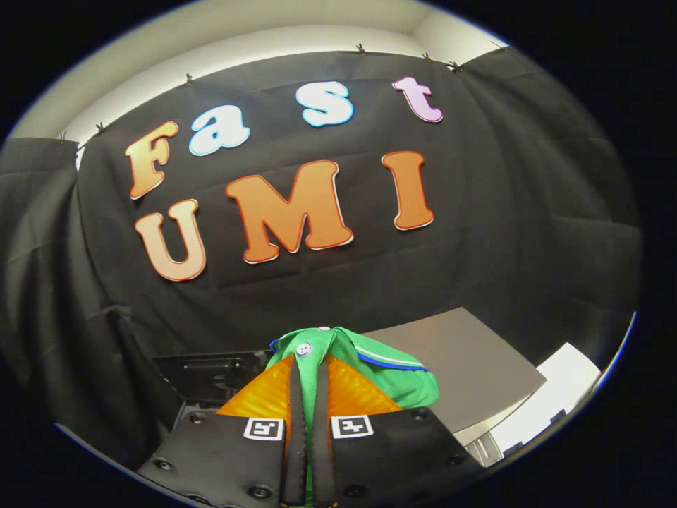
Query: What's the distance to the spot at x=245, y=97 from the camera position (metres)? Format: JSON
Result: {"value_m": 0.612}
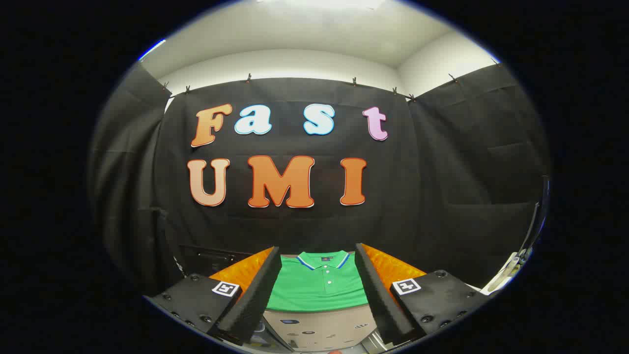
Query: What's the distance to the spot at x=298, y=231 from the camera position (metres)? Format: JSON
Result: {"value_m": 0.871}
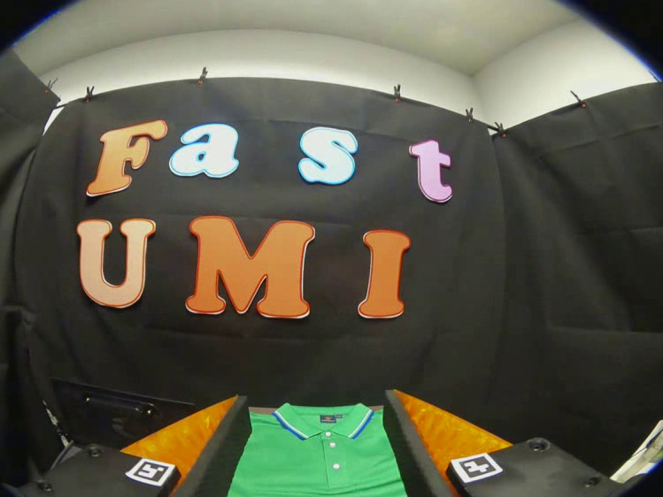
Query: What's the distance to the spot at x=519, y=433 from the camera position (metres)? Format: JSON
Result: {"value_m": 0.724}
